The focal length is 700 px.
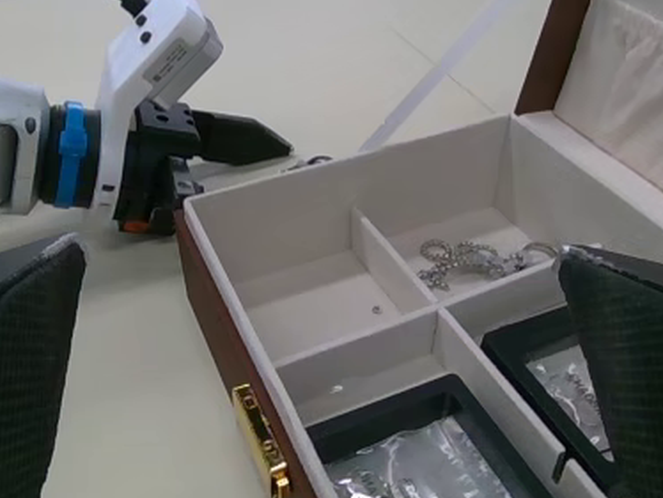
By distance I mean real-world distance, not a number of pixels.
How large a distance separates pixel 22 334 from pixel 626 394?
0.07 metres

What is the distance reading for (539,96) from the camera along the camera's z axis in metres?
0.33

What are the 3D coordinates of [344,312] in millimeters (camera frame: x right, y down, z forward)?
(5, 28, 304)

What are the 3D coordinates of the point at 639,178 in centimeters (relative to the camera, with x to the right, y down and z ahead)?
(12.8, -3.0, 29.9)

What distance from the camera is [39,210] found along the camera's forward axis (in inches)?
14.44

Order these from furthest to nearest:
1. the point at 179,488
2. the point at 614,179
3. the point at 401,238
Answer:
the point at 401,238, the point at 614,179, the point at 179,488

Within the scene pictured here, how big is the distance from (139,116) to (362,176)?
4.18 inches

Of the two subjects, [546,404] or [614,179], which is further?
[614,179]

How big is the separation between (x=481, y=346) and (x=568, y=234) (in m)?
0.08

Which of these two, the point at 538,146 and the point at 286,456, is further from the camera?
the point at 538,146

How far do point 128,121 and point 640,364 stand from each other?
10.21 inches

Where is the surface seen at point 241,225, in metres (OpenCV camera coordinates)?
(-0.039, -0.010, 0.295)

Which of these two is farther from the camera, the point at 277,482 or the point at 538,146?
the point at 538,146

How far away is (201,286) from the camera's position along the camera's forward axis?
0.27m

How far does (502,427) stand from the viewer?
249mm

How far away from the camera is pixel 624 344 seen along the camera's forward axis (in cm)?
8.9

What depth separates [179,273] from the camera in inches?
12.95

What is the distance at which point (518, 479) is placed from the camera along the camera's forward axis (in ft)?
0.76

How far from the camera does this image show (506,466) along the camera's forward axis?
9.22 inches

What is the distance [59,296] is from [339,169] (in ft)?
0.74

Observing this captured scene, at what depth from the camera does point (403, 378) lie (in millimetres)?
275

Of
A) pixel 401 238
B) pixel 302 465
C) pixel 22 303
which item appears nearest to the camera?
pixel 22 303

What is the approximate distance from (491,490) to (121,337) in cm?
16.2
